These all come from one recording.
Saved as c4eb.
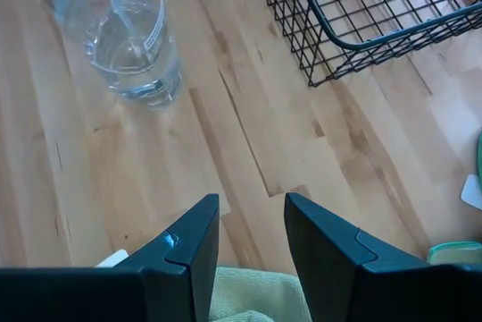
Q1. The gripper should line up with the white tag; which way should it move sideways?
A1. right

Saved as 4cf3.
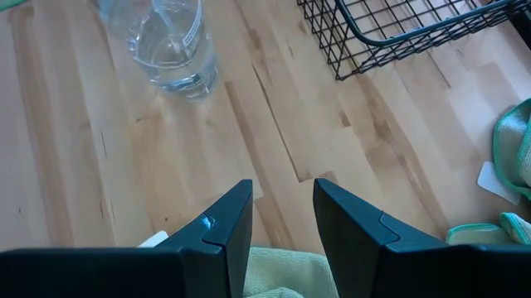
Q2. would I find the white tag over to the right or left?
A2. right

